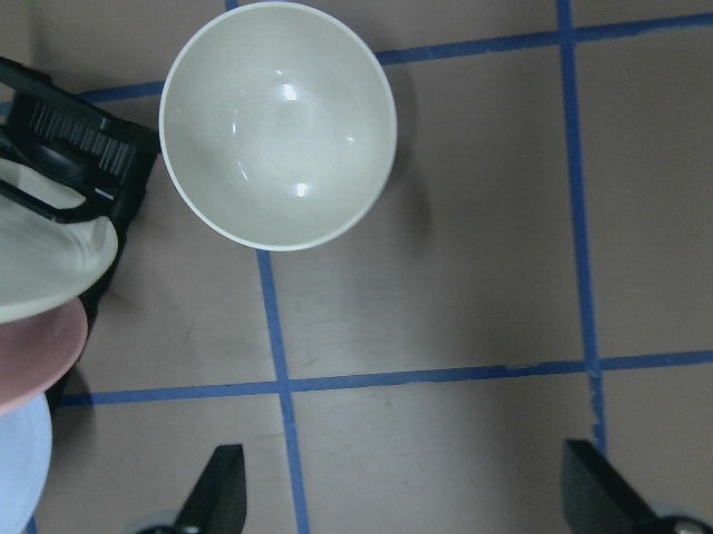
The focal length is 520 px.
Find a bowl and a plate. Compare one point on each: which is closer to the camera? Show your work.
Bowl: pixel (279, 111), depth ≈ 38.8 cm
Plate: pixel (40, 345), depth ≈ 34.4 cm
Depths: 34.4 < 38.8
Closer: plate
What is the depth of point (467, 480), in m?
0.41
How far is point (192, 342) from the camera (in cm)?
41.8
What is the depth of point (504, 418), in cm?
40.4
